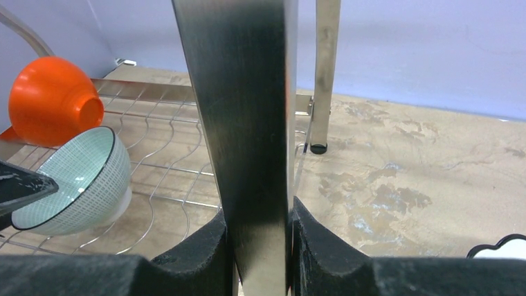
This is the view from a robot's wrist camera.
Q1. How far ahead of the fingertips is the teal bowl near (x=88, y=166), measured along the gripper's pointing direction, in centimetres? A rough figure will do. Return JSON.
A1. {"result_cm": 11}

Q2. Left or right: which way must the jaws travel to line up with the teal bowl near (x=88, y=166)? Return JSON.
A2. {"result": "left"}

